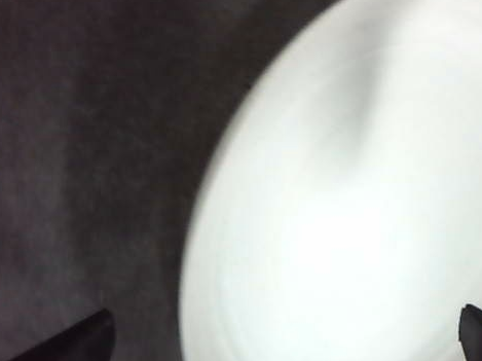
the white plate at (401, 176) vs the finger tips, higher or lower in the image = higher
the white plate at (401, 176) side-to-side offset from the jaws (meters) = 0.046 to the right
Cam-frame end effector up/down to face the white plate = up
